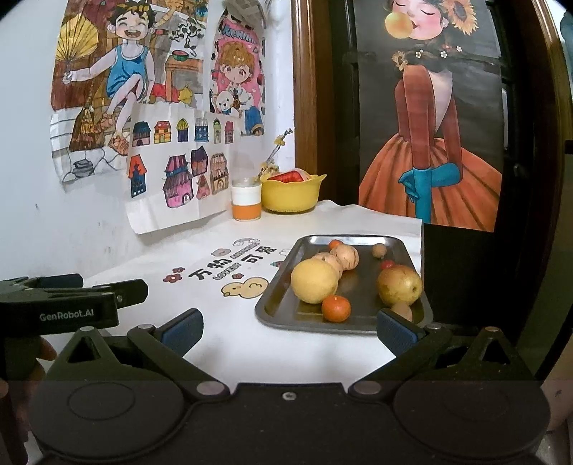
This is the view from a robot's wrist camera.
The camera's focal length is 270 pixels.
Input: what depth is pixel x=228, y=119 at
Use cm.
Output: 63.5
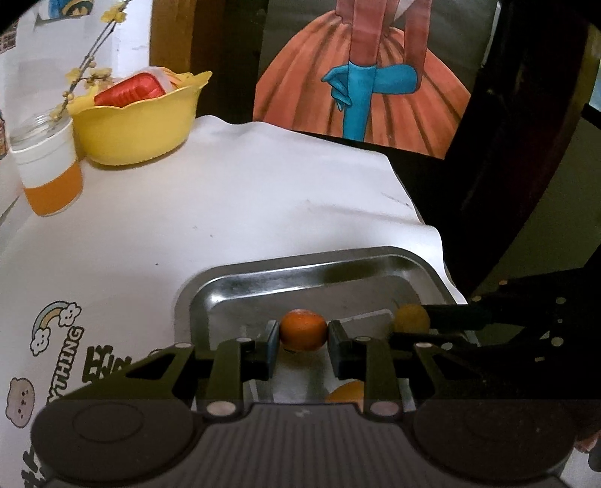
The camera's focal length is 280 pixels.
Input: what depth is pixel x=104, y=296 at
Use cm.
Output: 17.2
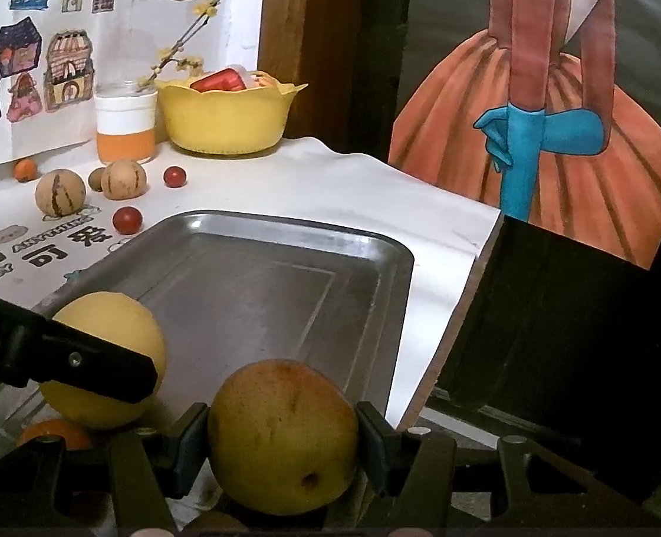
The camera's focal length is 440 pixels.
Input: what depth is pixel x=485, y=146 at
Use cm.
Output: 78.4
